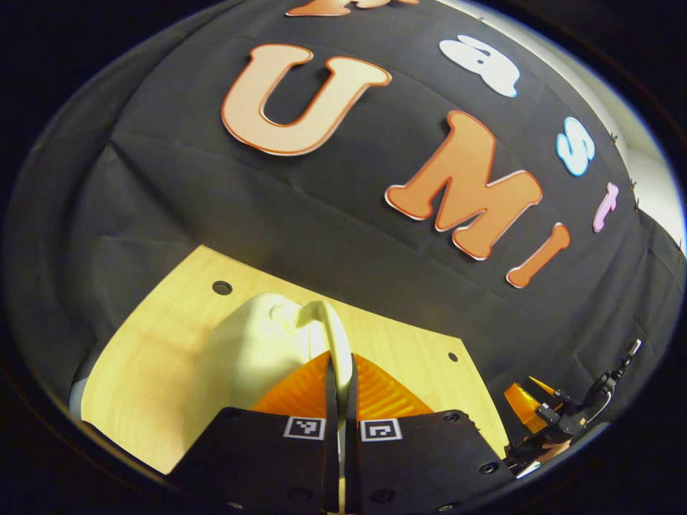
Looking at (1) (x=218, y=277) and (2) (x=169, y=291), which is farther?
(1) (x=218, y=277)

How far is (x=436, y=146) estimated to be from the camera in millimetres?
433

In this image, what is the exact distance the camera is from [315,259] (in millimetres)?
654

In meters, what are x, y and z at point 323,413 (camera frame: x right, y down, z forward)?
(-0.008, 0.072, 0.073)

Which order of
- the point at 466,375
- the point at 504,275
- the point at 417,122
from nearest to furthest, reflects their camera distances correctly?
the point at 417,122 < the point at 504,275 < the point at 466,375

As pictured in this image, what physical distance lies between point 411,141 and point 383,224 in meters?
0.244

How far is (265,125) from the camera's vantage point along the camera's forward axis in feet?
1.358

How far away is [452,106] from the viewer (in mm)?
366

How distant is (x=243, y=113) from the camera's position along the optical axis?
1.282 ft

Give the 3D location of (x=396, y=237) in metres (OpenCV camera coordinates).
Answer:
(0.140, -0.060, 0.595)

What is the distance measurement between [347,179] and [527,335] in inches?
32.68

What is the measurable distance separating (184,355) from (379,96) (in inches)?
28.74

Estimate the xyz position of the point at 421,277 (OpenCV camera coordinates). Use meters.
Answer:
(0.243, 0.071, 0.680)

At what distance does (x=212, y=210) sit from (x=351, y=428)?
2.145 ft

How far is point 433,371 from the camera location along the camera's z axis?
655 millimetres

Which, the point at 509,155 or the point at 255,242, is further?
the point at 255,242

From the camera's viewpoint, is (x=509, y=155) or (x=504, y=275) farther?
(x=504, y=275)

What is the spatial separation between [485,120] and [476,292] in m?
0.595

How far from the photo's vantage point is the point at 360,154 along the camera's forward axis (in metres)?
0.459

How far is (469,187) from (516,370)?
0.820 m

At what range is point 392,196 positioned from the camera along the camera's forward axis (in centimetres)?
51.8

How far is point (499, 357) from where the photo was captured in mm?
651

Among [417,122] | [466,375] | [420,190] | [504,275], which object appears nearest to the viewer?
[417,122]
